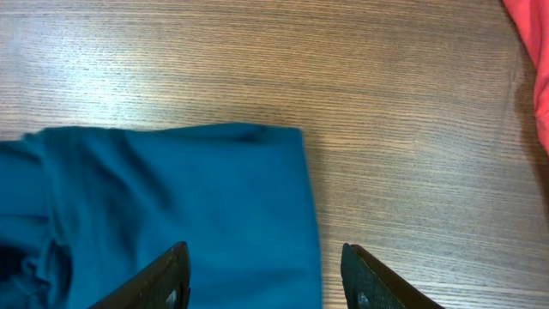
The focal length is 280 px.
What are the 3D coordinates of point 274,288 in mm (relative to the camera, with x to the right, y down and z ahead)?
(3, 123, 254)

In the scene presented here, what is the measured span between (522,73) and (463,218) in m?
0.14

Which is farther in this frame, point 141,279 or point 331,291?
point 331,291

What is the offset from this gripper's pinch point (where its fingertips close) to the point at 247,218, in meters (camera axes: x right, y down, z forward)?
(-0.021, 0.021, 0.147)

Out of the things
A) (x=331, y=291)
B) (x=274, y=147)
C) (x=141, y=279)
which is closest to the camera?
(x=141, y=279)

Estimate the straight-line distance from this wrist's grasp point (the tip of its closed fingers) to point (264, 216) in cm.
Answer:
14.8

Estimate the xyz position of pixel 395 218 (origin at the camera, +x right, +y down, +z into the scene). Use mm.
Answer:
(115, 60, 258)

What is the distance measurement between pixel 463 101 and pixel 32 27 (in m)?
0.39

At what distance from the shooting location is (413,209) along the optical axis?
257 mm

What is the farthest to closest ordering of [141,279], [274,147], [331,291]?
[331,291] > [274,147] > [141,279]

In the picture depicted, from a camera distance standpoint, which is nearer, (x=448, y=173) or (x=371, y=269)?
(x=371, y=269)

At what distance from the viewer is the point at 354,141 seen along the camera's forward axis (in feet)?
0.83

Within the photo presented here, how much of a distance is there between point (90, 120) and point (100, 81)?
0.123ft

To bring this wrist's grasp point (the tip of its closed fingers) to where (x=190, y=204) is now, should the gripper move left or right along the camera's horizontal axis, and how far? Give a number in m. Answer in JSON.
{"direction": "left", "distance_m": 0.071}

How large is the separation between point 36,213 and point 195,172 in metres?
0.15

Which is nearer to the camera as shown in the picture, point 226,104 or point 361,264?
point 361,264

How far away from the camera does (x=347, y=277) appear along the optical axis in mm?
89

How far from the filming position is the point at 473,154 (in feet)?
0.82

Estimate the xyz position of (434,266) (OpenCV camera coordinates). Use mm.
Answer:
(155, 107, 262)

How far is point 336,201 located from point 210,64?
169 millimetres

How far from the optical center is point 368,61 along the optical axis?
245 mm

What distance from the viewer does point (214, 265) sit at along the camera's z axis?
248 mm

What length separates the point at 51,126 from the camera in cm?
25.5

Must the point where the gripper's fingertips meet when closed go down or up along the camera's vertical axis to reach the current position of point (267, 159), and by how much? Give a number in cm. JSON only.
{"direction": "up", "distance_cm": 3.0}

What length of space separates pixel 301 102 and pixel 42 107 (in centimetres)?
23.8

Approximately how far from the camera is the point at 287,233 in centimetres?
24.4

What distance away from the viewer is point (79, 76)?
0.25 m
